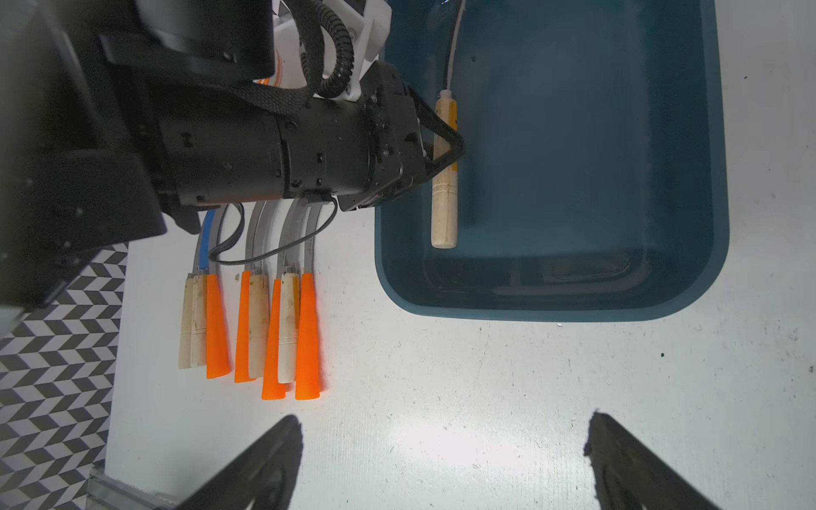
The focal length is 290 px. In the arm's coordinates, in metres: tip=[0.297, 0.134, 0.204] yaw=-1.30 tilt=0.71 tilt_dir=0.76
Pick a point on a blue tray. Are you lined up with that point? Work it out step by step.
Blue tray: at (393, 264)
Where the gripper would land if lowered vertically: (500, 349)
Error right in the image ≈ -0.091 m
Error up in the image ≈ 0.074 m
Image right, in the arm's axes = (cos(yaw), sin(yaw)) = (cos(-1.30), sin(-1.30)) = (0.267, -0.964)
Image up, in the arm's axes = (-sin(yaw), cos(yaw)) = (0.964, 0.267)
Move = error right · image right + error up · image up = -0.091 · (0.267, -0.964) + 0.074 · (0.964, 0.267) = (0.047, 0.107) m
Goal = tip + move = (0.297, 0.134) + (0.047, 0.107) = (0.344, 0.241) m
Length of the move = √(0.047² + 0.107²) = 0.117 m
Lined up (within 0.02 m)? 0.117 ≥ 0.02, so no
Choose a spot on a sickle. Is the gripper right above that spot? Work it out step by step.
Sickle: at (443, 211)
Where the gripper would land if lowered vertically: (500, 349)
Error right in the image ≈ -0.041 m
Error up in the image ≈ 0.117 m
Image right, in the arm's axes = (cos(yaw), sin(yaw)) = (cos(-1.30), sin(-1.30)) = (0.267, -0.964)
Image up, in the arm's axes = (-sin(yaw), cos(yaw)) = (0.964, 0.267)
Move = error right · image right + error up · image up = -0.041 · (0.267, -0.964) + 0.117 · (0.964, 0.267) = (0.102, 0.071) m
Goal = tip + move = (0.297, 0.134) + (0.102, 0.071) = (0.399, 0.205) m
Length of the move = √(0.102² + 0.071²) = 0.124 m
Lined up (within 0.02 m)? 0.124 ≥ 0.02, so no
